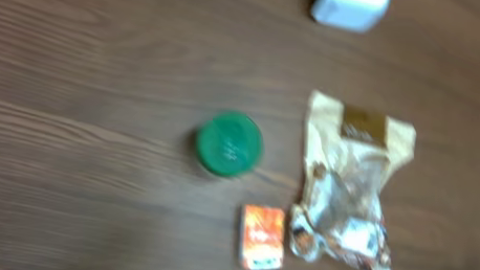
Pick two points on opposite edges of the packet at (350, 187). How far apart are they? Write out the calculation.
True size ≈ 21.0 cm
Endpoints: (338, 258), (364, 111)
Apparent size = √((364 - 338)² + (258 - 111)²) = 149 px
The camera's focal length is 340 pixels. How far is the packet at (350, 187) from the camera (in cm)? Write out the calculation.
Depth = focal length × true size / apparent size = 340 × 21.0 / 149 = 47.9 cm
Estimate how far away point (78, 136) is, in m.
0.366
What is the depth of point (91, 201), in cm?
36.7
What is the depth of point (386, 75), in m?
0.514
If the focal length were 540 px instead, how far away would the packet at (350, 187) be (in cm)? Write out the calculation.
Depth = focal length × true size / apparent size = 540 × 21.0 / 149 = 76.1 cm
